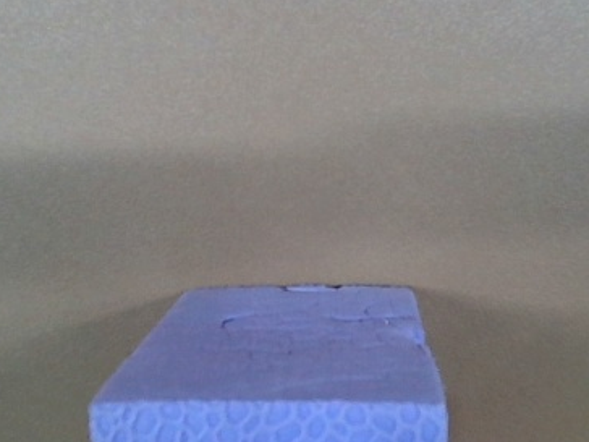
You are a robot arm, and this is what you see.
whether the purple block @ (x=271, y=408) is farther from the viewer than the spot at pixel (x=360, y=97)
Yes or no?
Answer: No.
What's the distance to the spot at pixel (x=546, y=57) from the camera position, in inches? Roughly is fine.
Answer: Around 6 in.
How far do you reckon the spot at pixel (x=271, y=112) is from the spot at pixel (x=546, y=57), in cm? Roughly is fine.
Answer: My estimate is 7 cm.
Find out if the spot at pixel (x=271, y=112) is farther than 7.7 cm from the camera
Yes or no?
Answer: Yes.
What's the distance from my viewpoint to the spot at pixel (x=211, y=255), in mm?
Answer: Looks like 159 mm.
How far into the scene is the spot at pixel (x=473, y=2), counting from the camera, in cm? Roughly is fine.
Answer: Roughly 14 cm.
